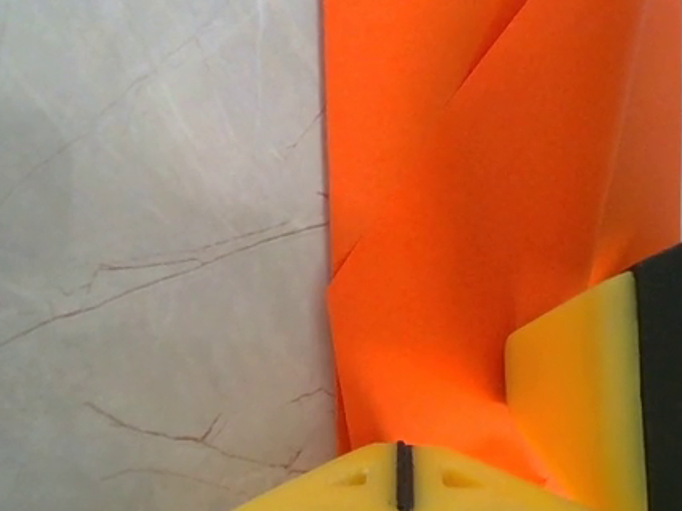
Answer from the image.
(1) Given point (192, 172) and point (544, 42), return the one farther from the camera.
Solution: Point (544, 42).
(2) What is the depth value of point (174, 166)?
Solution: Approximately 0.085 metres.
(3) Which one is farther, camera-wise: point (510, 127) or point (24, 257)?
Solution: Point (510, 127).
(4) Please report the distance between the lens and point (504, 481).
Solution: Approximately 0.076 metres.
(5) does point (431, 77) sit further than 0.16 metres away from the lens
Answer yes or no.
Solution: No.
